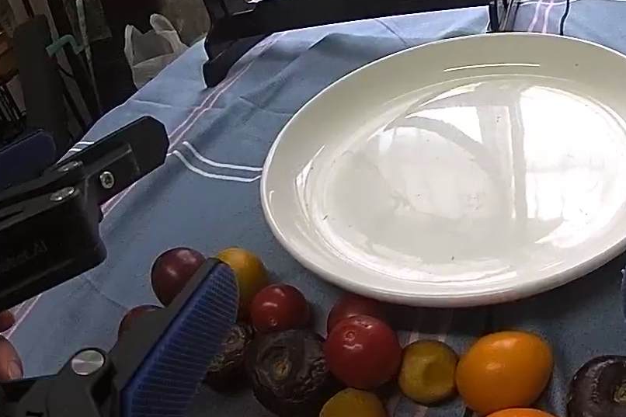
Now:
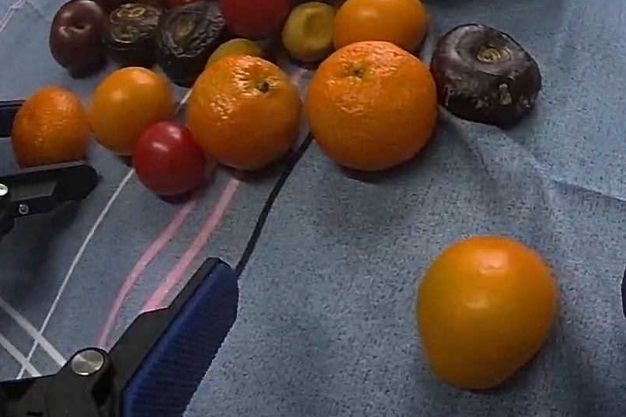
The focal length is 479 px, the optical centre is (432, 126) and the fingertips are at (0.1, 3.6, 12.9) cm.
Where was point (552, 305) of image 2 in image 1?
out of view
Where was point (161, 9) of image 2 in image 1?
[244, 329]
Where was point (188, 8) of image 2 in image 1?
[279, 341]
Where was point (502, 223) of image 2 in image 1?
out of view
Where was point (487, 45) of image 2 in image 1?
[620, 381]
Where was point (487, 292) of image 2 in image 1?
out of view
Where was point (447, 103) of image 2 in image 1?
out of view
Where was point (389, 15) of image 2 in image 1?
[516, 368]
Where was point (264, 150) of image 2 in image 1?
out of view
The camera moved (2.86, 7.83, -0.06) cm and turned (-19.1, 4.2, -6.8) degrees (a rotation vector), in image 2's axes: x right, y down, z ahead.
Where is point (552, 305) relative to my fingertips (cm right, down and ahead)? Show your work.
Same point in image 1: out of view, so can't triangulate
Estimated depth: about 11.4 cm
Right of the camera: about 3.1 cm
Down from the camera: about 4.6 cm
From the fingertips = (right, down, depth) - fingertips = (3.1, 4.6, 11.4) - (0.1, 3.6, 12.9) = (3.0, 1.0, -1.5) cm
Between the fingers? maybe
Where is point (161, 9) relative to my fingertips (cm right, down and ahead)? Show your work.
Same point in image 1: (244, 329)
Lens distortion: too large to triangulate
Estimated depth: about 22.6 cm
Right of the camera: about -14.8 cm
Down from the camera: about -6.4 cm
From the fingertips = (right, down, depth) - fingertips = (-14.8, -6.4, 22.6) - (0.1, 3.6, 12.9) = (-14.9, -10.0, 9.7) cm
Between the fingers? no
